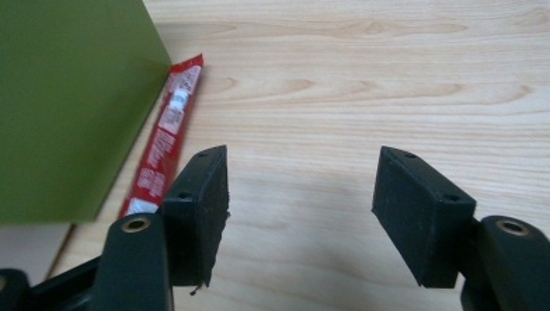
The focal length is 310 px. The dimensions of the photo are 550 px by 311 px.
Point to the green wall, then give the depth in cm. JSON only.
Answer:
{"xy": [51, 102], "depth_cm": 12.4}

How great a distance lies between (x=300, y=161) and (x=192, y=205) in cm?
9.5

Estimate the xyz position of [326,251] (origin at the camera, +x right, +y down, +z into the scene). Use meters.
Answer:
(0.022, 0.041, 0.129)

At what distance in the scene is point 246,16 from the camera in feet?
0.810

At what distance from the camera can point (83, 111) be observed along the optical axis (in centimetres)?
14.0

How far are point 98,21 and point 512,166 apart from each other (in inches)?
8.14

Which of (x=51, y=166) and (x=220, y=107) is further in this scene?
(x=220, y=107)

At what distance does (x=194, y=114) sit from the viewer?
0.188m

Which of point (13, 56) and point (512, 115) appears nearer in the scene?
point (13, 56)

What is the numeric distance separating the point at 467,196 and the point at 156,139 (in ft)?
0.472

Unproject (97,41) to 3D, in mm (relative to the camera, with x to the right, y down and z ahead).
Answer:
(-86, -55, 145)

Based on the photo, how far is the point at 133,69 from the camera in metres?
0.173

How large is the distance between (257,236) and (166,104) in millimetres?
97

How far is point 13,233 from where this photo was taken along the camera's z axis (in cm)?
11.8

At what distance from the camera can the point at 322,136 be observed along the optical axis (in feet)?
0.541

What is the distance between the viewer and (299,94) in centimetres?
18.6

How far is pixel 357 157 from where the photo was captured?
0.507 ft

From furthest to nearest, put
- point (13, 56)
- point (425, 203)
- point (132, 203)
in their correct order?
1. point (132, 203)
2. point (13, 56)
3. point (425, 203)
